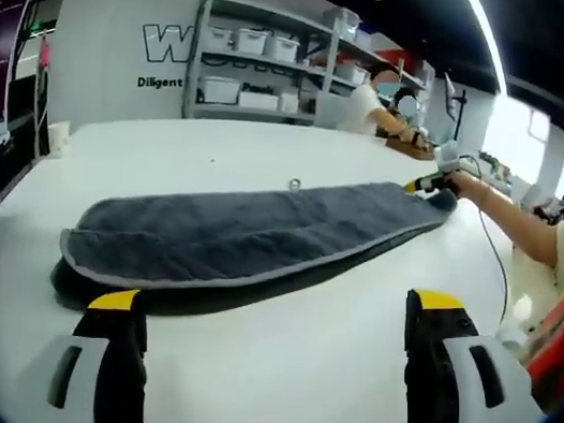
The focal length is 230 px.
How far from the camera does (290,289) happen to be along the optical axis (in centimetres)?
22.3

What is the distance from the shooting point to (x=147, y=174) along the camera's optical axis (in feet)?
1.25

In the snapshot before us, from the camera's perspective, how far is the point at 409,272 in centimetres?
27.1

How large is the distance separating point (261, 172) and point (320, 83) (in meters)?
3.11

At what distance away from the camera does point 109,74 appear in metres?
1.55

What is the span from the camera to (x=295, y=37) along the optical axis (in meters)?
2.42

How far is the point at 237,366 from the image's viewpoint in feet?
0.47

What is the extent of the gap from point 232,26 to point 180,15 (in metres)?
0.64

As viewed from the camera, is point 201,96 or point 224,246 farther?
point 201,96

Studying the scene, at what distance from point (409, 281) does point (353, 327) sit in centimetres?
11.9

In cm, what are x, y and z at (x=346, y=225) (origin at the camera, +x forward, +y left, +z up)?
(31.7, -9.3, -2.1)

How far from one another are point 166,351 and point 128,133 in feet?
2.41

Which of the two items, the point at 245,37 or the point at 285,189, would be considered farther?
the point at 245,37

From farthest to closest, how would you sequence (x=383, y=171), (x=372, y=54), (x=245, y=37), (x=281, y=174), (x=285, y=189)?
(x=372, y=54), (x=245, y=37), (x=383, y=171), (x=281, y=174), (x=285, y=189)

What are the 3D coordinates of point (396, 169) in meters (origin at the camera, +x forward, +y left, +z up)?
(0.784, -0.439, 0.155)

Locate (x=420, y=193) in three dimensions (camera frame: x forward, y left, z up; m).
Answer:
(0.582, -0.411, 0.045)

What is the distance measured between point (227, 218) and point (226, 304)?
0.433 ft

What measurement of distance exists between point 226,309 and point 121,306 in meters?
0.12

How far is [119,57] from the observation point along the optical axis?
151.3cm

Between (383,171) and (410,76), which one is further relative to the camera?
(410,76)

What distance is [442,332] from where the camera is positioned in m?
0.07

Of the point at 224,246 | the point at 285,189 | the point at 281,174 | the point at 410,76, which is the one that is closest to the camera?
the point at 224,246

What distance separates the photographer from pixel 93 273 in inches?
5.55
